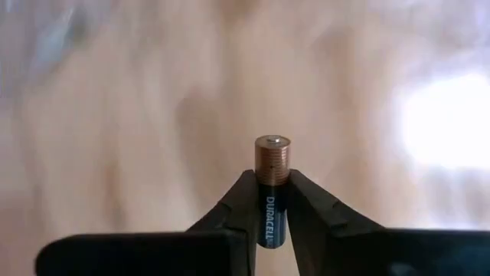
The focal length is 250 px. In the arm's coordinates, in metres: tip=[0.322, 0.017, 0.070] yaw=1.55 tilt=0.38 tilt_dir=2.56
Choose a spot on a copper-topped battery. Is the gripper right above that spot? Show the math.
Copper-topped battery: pixel (271, 144)
Going straight down, the gripper lands at: (241, 158)
Error right in the image ≈ -0.007 m, after correcting for the viewing angle (in raw pixels, the point is right of the landing spot)
Error up in the image ≈ 0.017 m
Image right, in the arm's axes = (cos(yaw), sin(yaw)) = (cos(1.55), sin(1.55)) = (0.021, 1.000)
Image up, in the arm's axes = (-sin(yaw), cos(yaw)) = (-1.000, 0.021)
Move = error right · image right + error up · image up = -0.007 · (0.021, 1.000) + 0.017 · (-1.000, 0.021) = (-0.017, -0.007) m
New position = tip + move = (0.322, 0.017) + (-0.017, -0.007) = (0.305, 0.010) m
Length of the move = √((-0.017)² + (-0.007)²) = 0.018 m
Lined up (within 0.02 m)? 0.018 < 0.02, so yes
